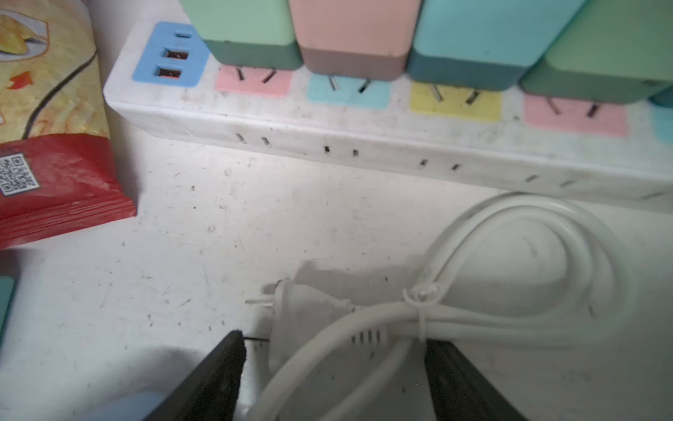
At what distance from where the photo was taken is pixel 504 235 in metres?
0.11

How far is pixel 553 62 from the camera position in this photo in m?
0.07

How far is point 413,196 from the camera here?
11.4 cm

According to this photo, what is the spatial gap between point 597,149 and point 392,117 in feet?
0.24

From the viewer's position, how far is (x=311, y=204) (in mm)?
118

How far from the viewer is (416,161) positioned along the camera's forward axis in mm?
101

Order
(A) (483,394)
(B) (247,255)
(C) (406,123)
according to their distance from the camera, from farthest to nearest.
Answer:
(B) (247,255)
(C) (406,123)
(A) (483,394)

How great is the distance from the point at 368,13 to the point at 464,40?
3.2 cm

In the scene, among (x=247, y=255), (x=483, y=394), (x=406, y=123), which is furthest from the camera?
(x=247, y=255)

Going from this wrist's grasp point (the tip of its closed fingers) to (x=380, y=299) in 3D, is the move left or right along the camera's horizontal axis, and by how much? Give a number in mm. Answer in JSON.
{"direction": "right", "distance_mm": 21}

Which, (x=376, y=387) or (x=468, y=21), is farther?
(x=376, y=387)

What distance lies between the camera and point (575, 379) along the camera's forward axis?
90mm

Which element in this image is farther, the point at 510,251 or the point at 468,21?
the point at 510,251

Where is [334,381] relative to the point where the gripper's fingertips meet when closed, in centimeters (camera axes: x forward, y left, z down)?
(0.3, -0.1, 1.7)

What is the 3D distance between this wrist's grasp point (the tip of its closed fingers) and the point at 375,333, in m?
0.02

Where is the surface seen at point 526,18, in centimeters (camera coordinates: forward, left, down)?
(6.6, -5.3, -4.9)

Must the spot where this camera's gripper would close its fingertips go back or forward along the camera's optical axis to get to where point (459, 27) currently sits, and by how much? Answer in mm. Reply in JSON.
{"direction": "back", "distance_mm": 23}

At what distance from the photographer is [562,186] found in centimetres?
9.6

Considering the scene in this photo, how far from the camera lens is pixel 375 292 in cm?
10.5

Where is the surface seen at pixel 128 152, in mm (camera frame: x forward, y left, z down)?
(135, 118, -29)

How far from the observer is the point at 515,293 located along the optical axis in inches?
3.92

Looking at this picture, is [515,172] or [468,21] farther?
[515,172]

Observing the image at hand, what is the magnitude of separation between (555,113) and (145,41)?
0.18 metres

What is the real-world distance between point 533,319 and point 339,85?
0.397ft

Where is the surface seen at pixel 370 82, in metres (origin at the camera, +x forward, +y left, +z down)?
(0.098, -0.015, -0.048)

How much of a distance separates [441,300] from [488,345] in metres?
0.02

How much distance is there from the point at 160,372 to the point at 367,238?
0.11 meters
